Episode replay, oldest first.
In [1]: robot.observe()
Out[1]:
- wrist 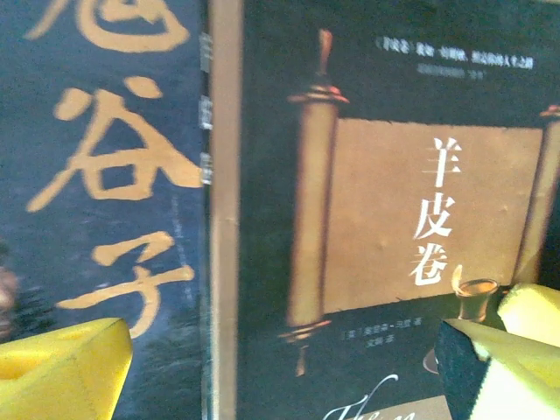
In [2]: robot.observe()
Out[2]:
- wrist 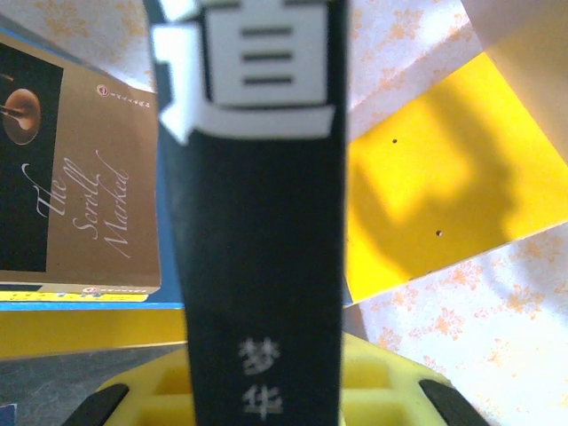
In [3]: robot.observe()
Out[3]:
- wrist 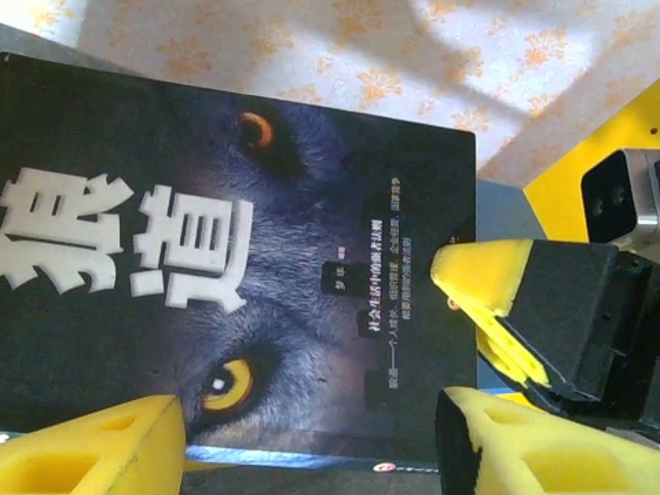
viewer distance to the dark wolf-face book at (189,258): 20.7 cm
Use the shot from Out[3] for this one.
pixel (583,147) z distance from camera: 49.8 cm
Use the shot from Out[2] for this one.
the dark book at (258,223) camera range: 4.5 cm
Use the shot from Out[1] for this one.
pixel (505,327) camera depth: 13.6 cm
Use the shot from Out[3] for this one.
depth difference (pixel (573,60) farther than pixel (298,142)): 39.1 cm
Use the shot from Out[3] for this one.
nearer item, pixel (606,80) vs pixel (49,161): Pixel (49,161)
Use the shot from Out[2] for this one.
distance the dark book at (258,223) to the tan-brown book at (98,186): 20.0 cm
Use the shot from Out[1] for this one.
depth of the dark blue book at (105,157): 9.2 cm
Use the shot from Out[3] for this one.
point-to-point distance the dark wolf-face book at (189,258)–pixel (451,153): 12.8 cm
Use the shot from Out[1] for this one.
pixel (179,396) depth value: 11.4 cm
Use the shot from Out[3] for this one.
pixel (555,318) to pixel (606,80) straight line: 56.7 cm
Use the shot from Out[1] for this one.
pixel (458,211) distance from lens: 11.9 cm
